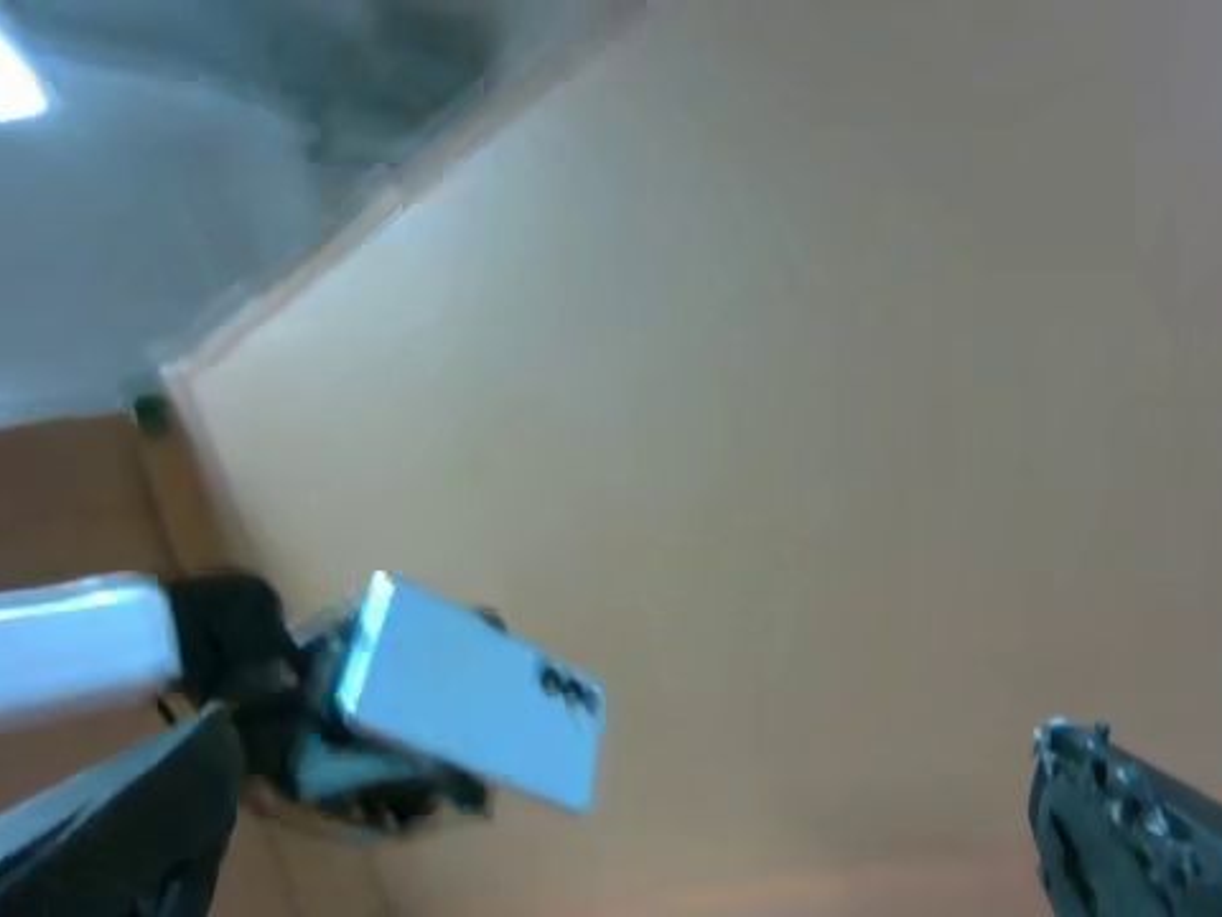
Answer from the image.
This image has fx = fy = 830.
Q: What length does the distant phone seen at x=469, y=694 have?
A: The longest measurement of the distant phone seen at x=469, y=694 is around 5.5 in.
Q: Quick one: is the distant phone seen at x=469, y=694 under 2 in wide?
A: no
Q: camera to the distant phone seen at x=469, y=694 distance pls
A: The image puts the distant phone seen at x=469, y=694 at a depth of 15.6 in.
